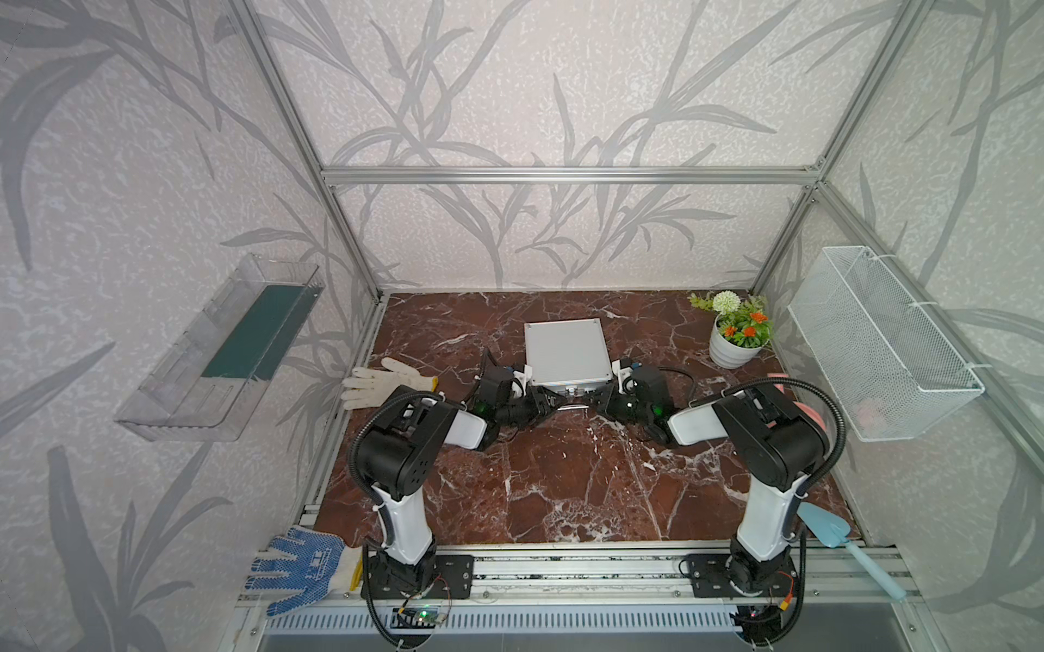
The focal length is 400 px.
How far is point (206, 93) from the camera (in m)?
0.669
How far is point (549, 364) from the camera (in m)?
0.984
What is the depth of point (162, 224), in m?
0.591
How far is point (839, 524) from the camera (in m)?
0.793
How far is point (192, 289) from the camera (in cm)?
64.1
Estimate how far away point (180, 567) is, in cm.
62.3
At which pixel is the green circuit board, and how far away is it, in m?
(430, 615), 0.712 m
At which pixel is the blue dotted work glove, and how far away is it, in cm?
(309, 564), 76.5 cm
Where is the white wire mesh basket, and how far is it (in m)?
(905, 386), 0.619 m
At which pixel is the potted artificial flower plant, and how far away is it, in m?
(742, 328), 0.942 m
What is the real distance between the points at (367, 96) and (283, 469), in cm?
81.4
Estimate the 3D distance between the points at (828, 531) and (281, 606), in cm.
103.6
